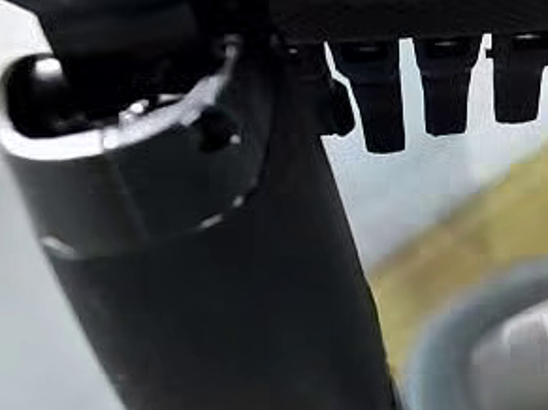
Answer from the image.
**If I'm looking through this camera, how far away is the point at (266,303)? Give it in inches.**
about 3.1in

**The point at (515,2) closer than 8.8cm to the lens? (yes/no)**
yes

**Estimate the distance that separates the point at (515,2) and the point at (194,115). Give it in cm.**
about 4.1cm

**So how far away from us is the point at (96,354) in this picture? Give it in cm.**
about 8.9cm

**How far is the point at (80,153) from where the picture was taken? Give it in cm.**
about 6.5cm

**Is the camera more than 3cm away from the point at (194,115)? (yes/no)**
yes

